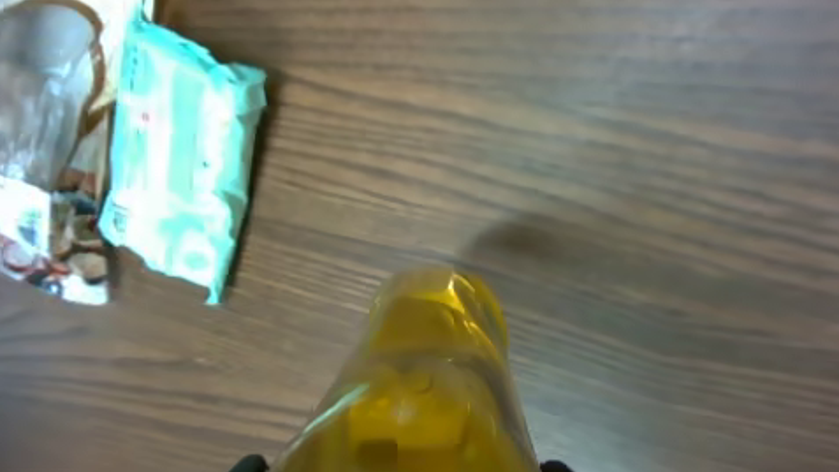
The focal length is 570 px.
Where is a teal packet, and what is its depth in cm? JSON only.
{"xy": [189, 97], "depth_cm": 24.3}
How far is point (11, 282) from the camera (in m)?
0.358
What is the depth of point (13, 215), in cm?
29.4
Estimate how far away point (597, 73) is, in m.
0.218
